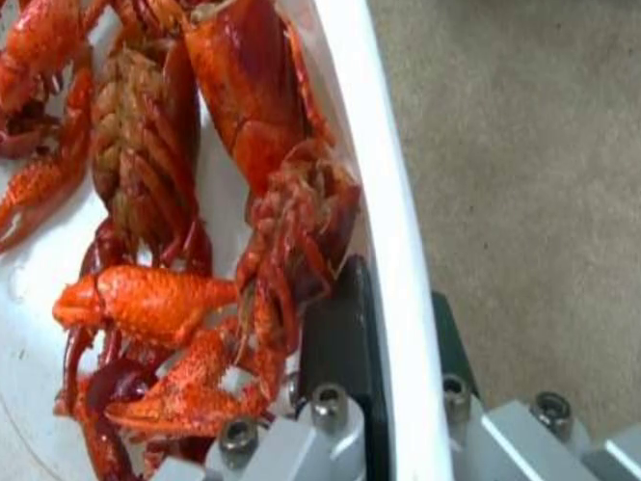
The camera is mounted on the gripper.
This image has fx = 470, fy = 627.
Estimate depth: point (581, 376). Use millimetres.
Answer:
Roughly 651 mm.
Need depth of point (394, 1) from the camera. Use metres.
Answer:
About 0.749 m from the camera.
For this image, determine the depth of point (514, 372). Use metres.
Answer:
Roughly 0.692 m.
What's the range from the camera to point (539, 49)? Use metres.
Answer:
Somewhere near 0.665 m.
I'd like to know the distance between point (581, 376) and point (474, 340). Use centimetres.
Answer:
About 14.9 cm, straight-line.
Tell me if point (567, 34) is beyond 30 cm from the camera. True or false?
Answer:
True
